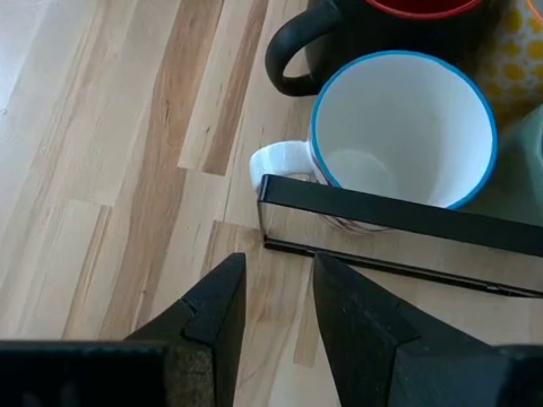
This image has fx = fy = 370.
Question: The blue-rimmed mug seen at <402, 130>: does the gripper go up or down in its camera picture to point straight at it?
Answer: Up

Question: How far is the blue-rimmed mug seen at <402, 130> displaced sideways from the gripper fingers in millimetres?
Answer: 80mm to the right

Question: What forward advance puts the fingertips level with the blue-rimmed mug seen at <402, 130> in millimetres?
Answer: 125mm

